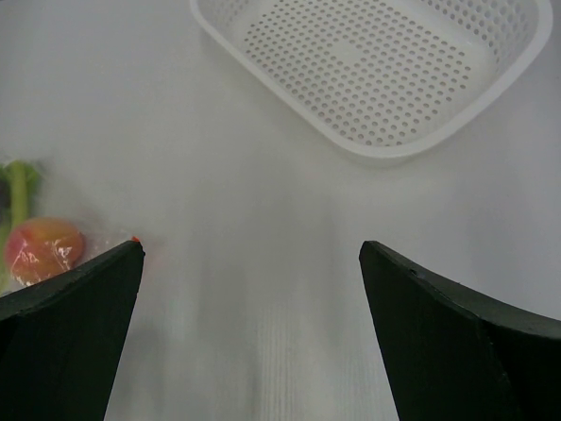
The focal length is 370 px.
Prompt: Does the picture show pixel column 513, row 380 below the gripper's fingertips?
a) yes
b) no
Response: a

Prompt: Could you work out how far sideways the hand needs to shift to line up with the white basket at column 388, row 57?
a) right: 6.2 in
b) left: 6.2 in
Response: a

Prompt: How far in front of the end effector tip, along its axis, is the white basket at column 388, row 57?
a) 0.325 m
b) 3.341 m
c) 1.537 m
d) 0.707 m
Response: a

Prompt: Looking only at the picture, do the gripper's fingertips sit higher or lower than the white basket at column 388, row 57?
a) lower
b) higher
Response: a

